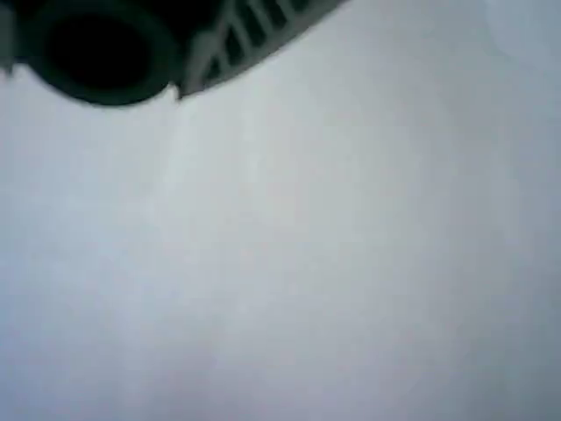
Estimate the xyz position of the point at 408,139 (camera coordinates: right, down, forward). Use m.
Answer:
(0.066, -0.033, 0.199)

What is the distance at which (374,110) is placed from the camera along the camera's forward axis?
0.19m

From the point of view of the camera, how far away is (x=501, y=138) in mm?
196

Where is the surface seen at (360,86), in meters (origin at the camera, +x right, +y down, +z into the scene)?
(0.041, -0.056, 0.190)

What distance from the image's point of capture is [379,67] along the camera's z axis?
0.19m

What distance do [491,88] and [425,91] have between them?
0.098ft

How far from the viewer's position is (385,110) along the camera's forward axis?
0.637 ft

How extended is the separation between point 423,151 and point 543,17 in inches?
2.96

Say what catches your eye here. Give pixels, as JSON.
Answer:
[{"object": "black sleeve", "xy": [95, 52]}]

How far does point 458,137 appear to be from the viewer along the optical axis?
197 mm

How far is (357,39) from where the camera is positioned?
0.18 metres

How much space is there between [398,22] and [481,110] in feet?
0.19

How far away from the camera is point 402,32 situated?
179 mm

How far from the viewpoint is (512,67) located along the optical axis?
0.18 metres

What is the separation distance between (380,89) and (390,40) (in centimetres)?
2.2
